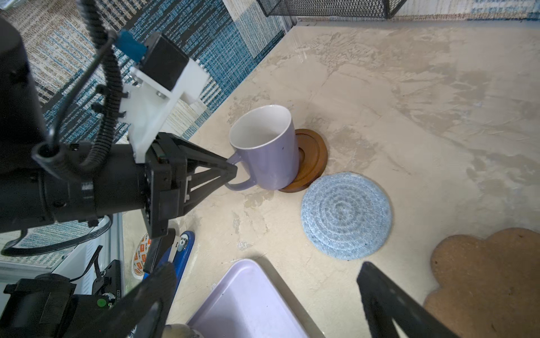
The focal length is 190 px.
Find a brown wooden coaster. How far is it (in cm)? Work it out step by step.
Location: (310, 159)
Edge pixels: (299, 191), (315, 131)
Span in pixels = sqrt((315 - 299)**2 + (191 - 131)**2) = 62 px
Physical span ~ 9.9 cm
Distance from the camera = focal length * physical span / span in pixels = 190 * 9.9 / 62 = 30.3 cm
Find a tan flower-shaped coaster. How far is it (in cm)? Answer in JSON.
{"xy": [490, 280], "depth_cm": 15.6}
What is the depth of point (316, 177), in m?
0.280
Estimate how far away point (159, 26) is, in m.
0.455
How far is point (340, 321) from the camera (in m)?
0.195
